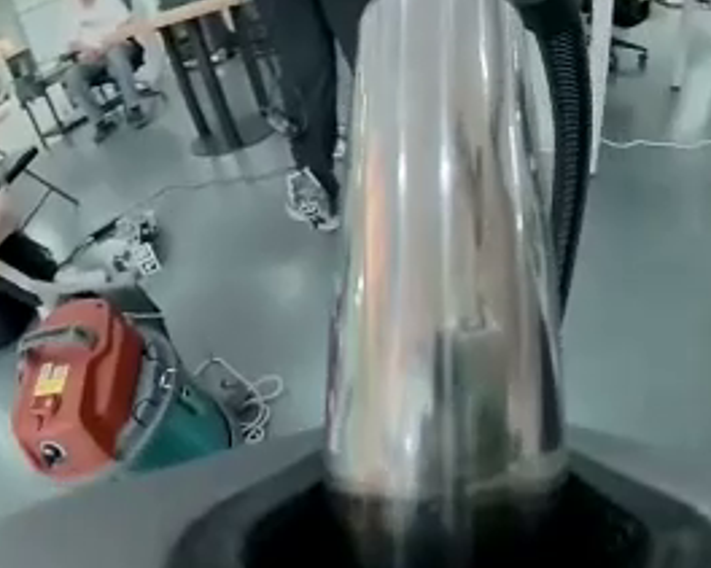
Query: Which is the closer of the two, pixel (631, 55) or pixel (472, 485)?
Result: Closer: pixel (472, 485)
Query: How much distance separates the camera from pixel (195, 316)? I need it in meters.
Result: Pixel (195, 316) sits about 1.27 m away.
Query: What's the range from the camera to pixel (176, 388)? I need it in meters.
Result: Pixel (176, 388) sits about 0.67 m away.
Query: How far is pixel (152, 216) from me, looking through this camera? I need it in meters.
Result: It's roughly 1.65 m from the lens.
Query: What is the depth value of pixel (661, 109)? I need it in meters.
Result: 1.57 m from the camera.
